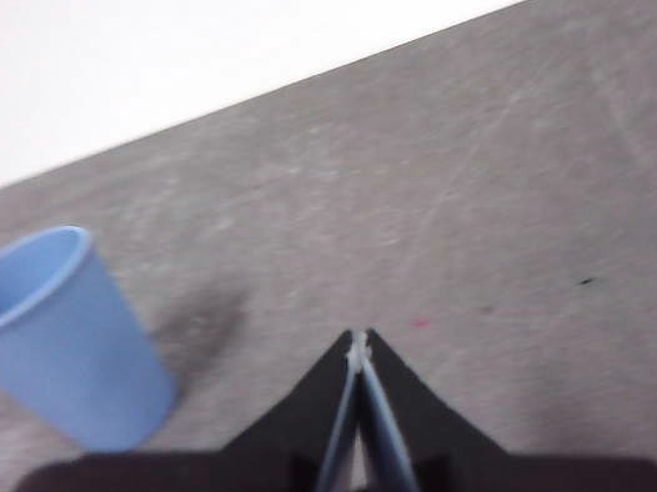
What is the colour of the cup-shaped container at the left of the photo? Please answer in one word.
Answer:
Blue
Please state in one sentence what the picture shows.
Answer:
The picture shows a gripper facing a mostly bare, marked surface, with a blue cup at the left.
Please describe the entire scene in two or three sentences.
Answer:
A plain blue cup stands at the left of a worn, greyish-brown surface that has a few small marks on it. The tips of a dark gripper meet at the bottom of the view. The background beyond the surface is bright white, and its edge appears tilted.
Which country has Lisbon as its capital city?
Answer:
Portugal
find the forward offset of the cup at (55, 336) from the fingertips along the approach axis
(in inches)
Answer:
Approx. 4.2 inches.
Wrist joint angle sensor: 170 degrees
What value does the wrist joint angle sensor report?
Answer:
170 degrees
